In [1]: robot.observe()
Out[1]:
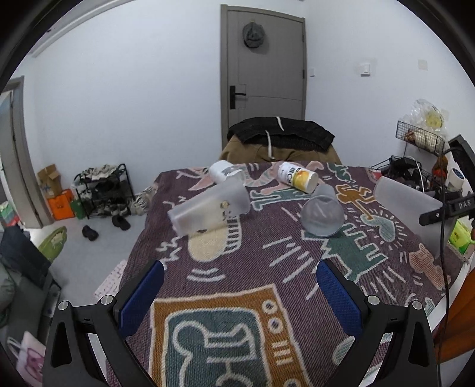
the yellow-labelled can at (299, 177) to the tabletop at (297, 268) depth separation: 19.6 centimetres
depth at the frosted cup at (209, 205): 34.0 centimetres
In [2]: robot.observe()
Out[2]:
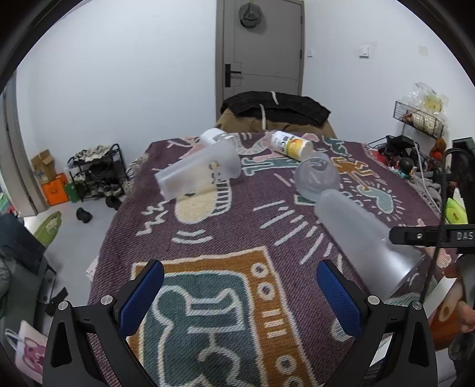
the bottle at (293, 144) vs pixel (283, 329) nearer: pixel (283, 329)
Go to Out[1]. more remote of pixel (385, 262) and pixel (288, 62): pixel (288, 62)
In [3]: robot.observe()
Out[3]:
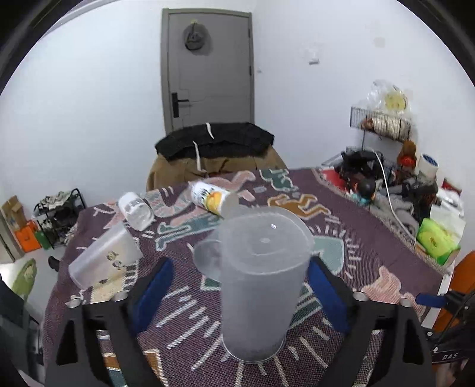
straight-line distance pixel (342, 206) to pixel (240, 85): 160.2 centimetres
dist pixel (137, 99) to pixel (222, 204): 149.0 centimetres
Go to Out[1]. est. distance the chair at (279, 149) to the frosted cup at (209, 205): 57.1 centimetres
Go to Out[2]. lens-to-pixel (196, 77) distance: 131.8 centimetres
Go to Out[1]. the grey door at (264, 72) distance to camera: 140.0 centimetres
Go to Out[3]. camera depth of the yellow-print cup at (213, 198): 40.2 centimetres
